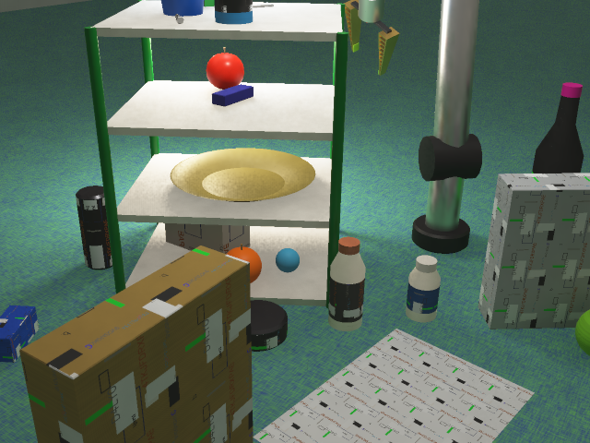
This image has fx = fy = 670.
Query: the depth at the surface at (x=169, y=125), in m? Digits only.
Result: 0.929
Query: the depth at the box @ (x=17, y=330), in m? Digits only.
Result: 0.898
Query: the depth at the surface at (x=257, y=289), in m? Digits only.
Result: 1.050
